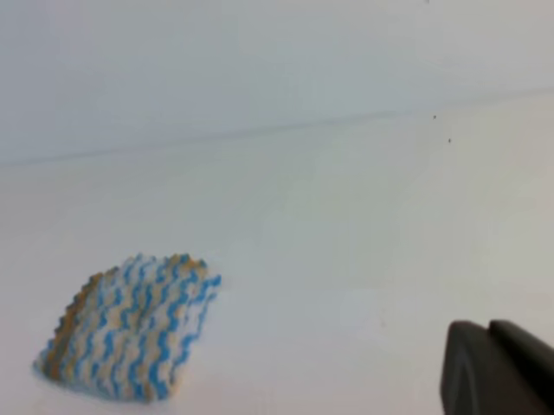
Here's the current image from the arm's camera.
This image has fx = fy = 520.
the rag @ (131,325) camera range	329 millimeters
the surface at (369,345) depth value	322 millimeters
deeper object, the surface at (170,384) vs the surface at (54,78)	the surface at (54,78)
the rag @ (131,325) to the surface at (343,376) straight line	133 millimeters
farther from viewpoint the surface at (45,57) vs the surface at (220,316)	the surface at (45,57)
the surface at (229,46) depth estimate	505 millimeters
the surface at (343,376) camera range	304 millimeters
